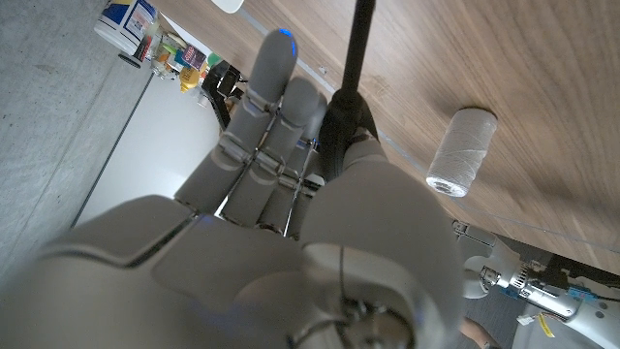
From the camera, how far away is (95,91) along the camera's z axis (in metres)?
1.18

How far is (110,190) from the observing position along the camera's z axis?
6.373 feet

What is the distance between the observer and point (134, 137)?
1.96 m

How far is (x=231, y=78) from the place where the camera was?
0.63 m

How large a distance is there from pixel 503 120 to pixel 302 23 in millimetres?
284

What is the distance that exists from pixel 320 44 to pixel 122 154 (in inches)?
92.00

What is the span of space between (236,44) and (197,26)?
106 millimetres

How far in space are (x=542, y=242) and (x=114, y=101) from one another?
225.9 cm

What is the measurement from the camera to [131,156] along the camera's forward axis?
197.6 cm

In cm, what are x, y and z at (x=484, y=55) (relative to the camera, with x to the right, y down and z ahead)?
(17.3, -11.0, 20.7)

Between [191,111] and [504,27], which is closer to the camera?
[504,27]

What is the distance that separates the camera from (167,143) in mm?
2099

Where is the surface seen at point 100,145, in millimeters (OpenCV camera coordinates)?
(-1543, -235, 1612)

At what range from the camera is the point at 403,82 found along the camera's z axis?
0.984ft

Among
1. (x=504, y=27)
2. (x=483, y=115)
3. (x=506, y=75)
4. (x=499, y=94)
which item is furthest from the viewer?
(x=483, y=115)

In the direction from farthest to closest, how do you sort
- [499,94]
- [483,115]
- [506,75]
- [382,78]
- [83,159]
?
1. [83,159]
2. [382,78]
3. [483,115]
4. [499,94]
5. [506,75]

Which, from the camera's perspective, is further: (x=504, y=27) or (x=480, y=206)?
(x=480, y=206)

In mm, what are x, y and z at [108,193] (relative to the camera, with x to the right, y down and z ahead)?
(-1783, 114, 1936)

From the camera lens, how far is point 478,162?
264mm

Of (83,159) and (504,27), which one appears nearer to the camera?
(504,27)

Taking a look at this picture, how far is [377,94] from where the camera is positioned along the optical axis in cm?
35.5

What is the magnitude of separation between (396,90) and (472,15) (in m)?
0.14

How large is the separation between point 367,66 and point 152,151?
92.02 inches
